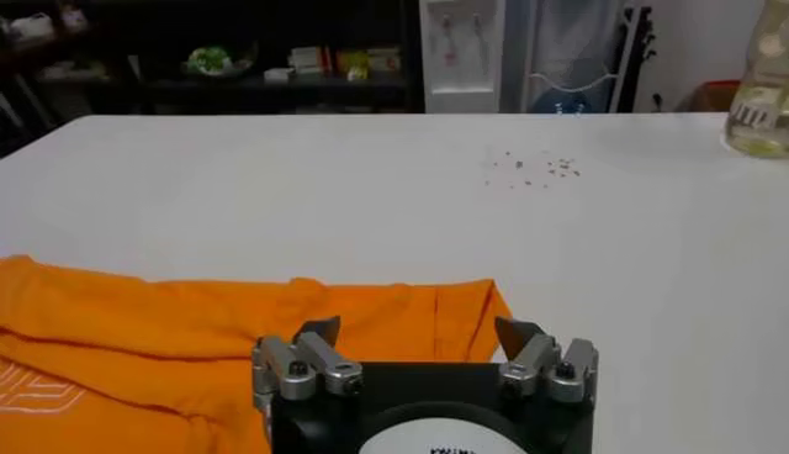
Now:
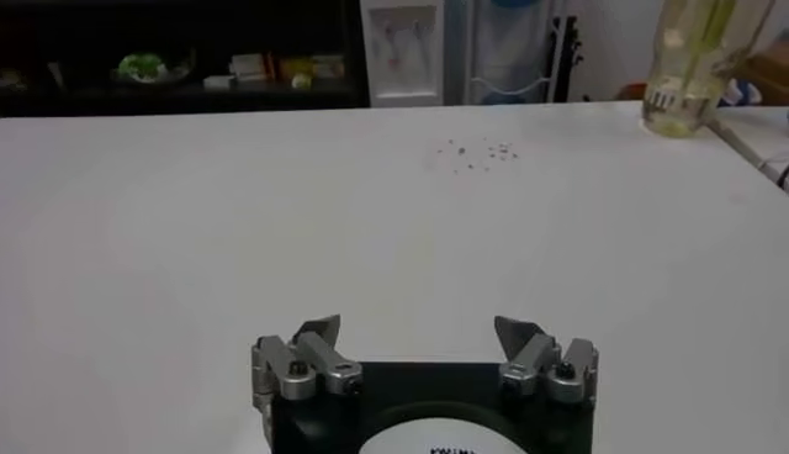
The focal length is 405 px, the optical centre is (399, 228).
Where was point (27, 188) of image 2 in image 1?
[107, 184]
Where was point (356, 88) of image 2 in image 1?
[411, 82]
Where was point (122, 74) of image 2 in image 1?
[191, 67]
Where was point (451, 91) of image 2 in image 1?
[509, 87]
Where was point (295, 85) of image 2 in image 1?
[350, 78]
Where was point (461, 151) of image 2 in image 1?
[518, 164]
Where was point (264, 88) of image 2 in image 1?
[321, 80]
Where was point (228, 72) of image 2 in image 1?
[287, 64]
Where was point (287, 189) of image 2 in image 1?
[340, 198]
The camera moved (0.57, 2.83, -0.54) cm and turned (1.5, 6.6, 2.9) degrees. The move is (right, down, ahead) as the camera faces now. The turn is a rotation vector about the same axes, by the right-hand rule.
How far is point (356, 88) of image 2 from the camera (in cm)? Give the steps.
Match in image 1: (411, 82)
Lens distortion: small
With the camera's turn undone = (411, 82) rotated by (-1.5, -6.6, -2.9) degrees = (357, 94)
Shift in y = 94 - 88 = 6 px, too small to triangulate
Depth by eye ≈ 174.7 cm
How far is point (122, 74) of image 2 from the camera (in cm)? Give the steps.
Match in image 1: (191, 67)
Lens distortion: small
With the camera's turn undone = (191, 67) rotated by (-1.5, -6.6, -2.9) degrees = (122, 81)
Shift in y = 81 - 74 = 7 px, too small to triangulate
Depth by eye ≈ 178.0 cm
